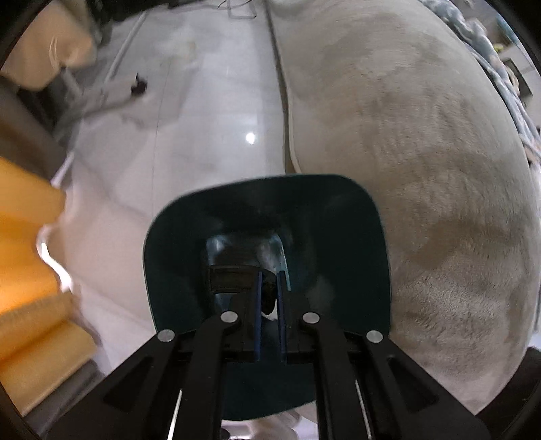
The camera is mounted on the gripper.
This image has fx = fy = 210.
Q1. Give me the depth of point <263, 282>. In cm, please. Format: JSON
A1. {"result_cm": 11.3}

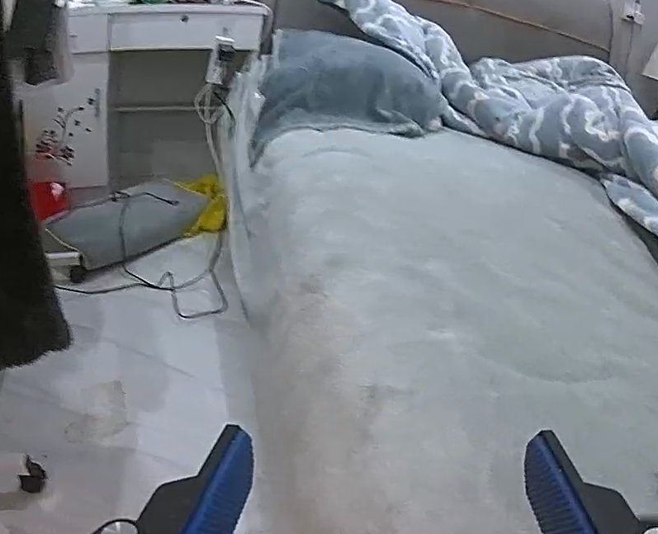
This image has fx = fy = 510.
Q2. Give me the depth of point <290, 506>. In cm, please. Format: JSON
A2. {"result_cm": 45.1}

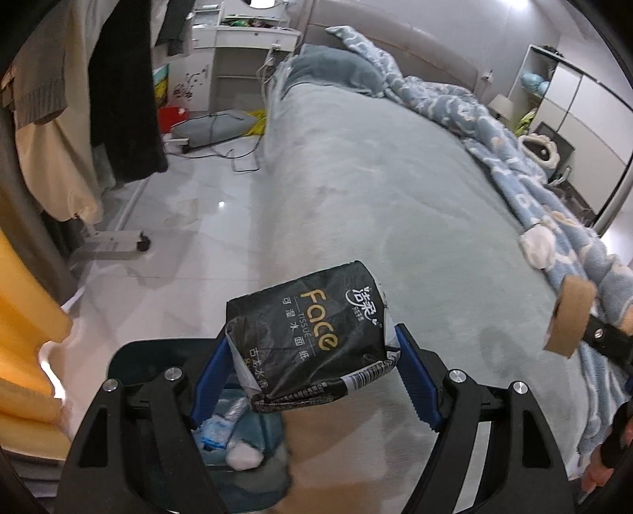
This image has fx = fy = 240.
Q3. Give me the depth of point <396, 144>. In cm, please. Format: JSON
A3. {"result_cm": 40.4}

